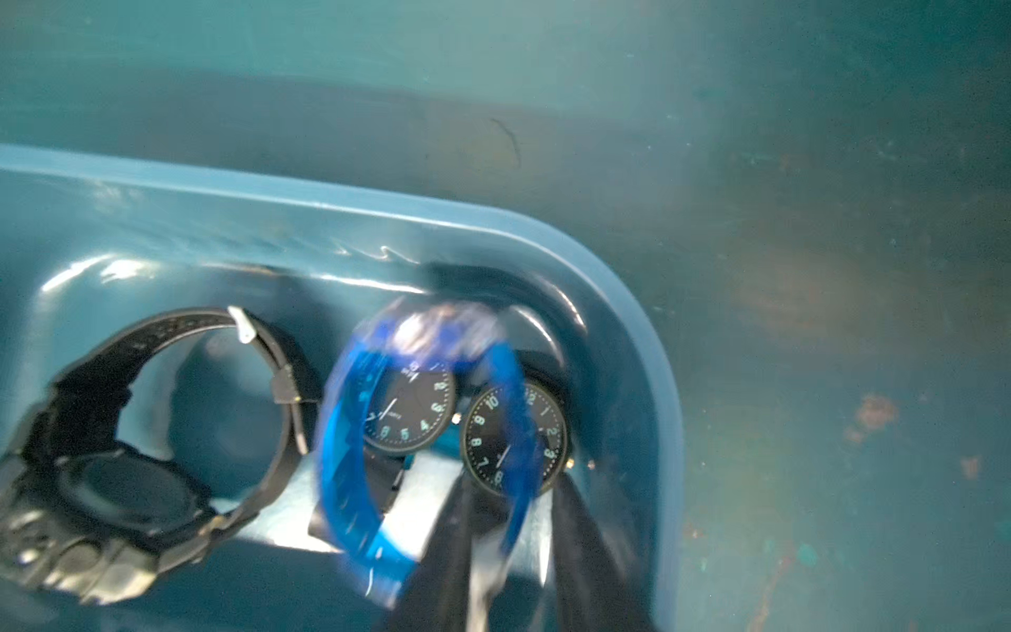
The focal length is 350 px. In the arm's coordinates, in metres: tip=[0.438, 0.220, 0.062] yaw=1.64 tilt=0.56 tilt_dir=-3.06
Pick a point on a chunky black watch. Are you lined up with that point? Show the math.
Chunky black watch: pixel (107, 516)
Where the gripper would land: (505, 479)
Offset right in the image ≈ -0.117 m
Offset up in the image ≈ -0.006 m
Image right, in the arm's axes = (cos(yaw), sin(yaw)) = (cos(1.64), sin(1.64)) = (-0.069, 0.998)
Image up, in the arm's axes = (-sin(yaw), cos(yaw)) = (-0.998, -0.069)
Move = offset right * image right + offset up * image up = -0.117 * (-0.069, 0.998) + (-0.006) * (-0.998, -0.069) = (0.014, -0.116) m
Goal = tip + move = (0.438, 0.220) + (0.014, -0.116) = (0.452, 0.104) m
Length of the move = sqrt(0.014^2 + (-0.116)^2) = 0.117 m
Lined up (within 0.02 m)? 0.117 >= 0.02, so no
